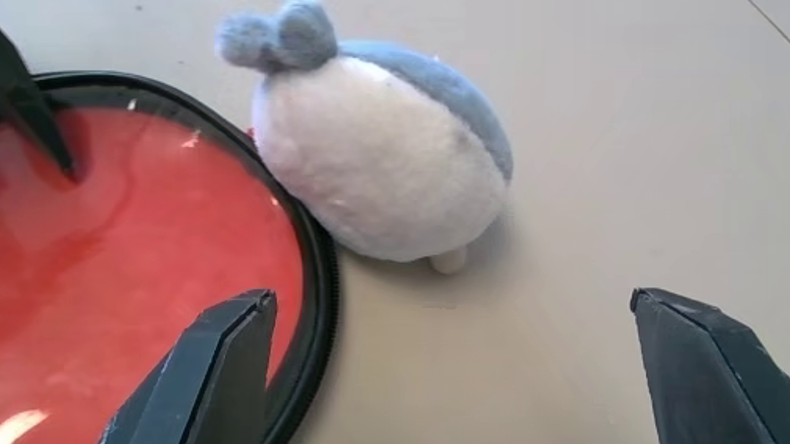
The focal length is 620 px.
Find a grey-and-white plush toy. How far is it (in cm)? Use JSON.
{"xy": [374, 133], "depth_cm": 18.5}
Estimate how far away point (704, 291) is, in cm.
26.9
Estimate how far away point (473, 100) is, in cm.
19.6
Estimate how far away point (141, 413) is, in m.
0.085
